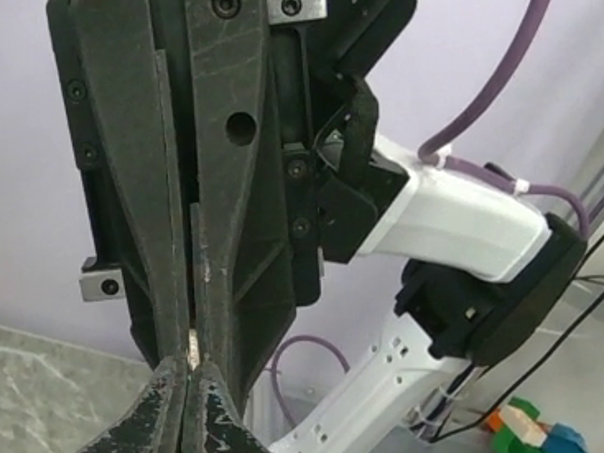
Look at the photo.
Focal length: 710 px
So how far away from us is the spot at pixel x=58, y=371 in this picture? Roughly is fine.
In camera coordinates, the spot at pixel x=58, y=371 has a depth of 81 centimetres.
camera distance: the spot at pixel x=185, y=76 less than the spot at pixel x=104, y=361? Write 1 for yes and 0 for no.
1
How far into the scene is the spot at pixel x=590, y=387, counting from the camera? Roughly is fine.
Along the camera's viewing axis, the spot at pixel x=590, y=387 is 117 centimetres out.
